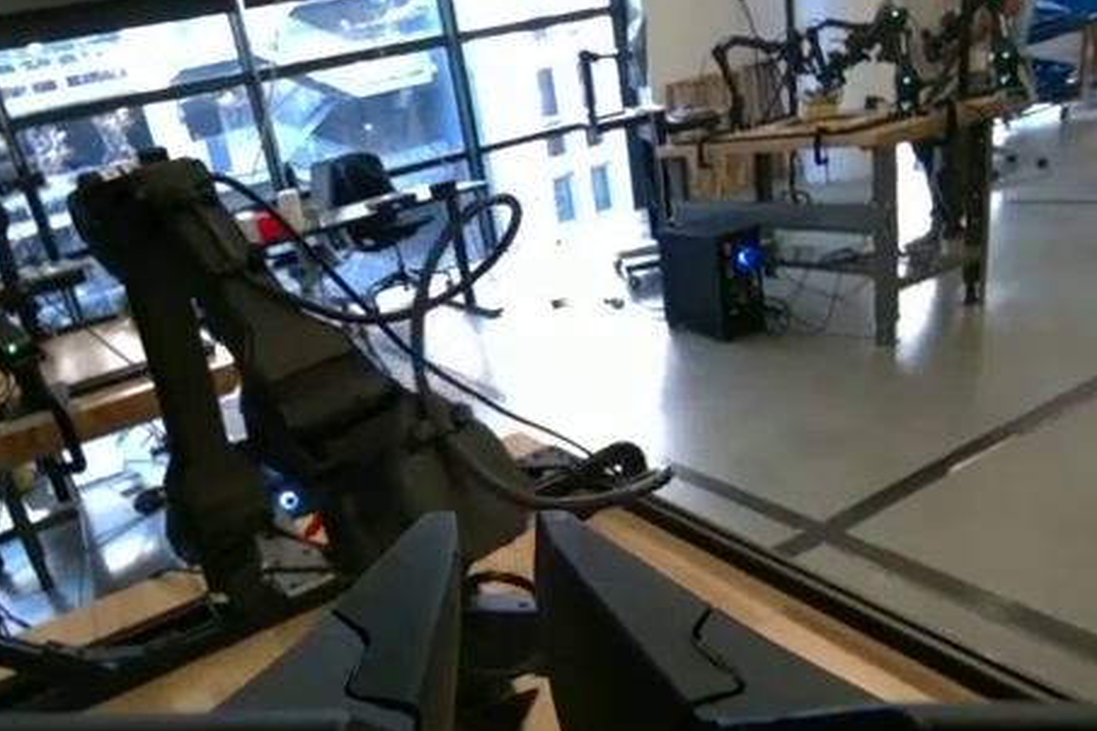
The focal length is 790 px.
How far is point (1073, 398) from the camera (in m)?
2.460
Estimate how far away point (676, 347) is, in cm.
361.5
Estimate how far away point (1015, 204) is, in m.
4.607
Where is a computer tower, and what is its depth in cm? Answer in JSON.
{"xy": [710, 252], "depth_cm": 344.7}
